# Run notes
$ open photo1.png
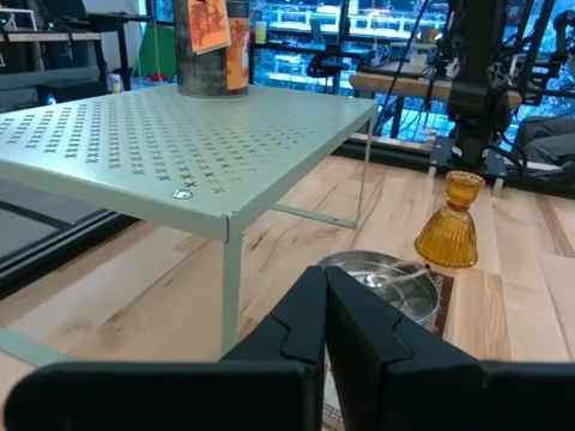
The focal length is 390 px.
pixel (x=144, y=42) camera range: 3.57 m
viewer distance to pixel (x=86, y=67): 3.02 m
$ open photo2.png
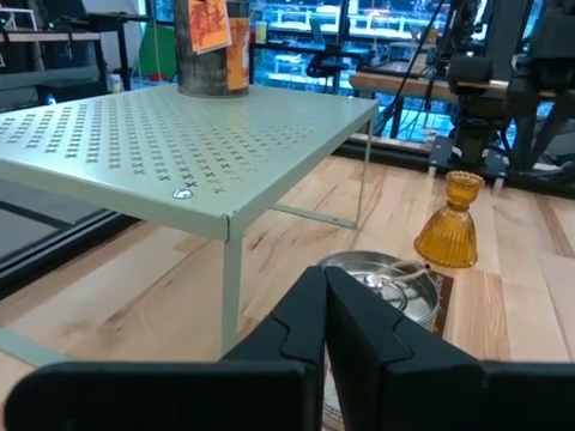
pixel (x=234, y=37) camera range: 0.36 m
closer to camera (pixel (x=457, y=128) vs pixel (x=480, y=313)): Pixel (x=480, y=313)
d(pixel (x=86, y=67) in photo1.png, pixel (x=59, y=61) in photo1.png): 0.19 m
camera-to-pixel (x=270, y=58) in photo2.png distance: 3.65 m
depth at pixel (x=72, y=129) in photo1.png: 0.25 m
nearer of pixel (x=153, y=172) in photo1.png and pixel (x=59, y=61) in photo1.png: Pixel (x=153, y=172) in photo1.png
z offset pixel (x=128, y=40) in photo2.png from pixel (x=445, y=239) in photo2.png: 3.11 m
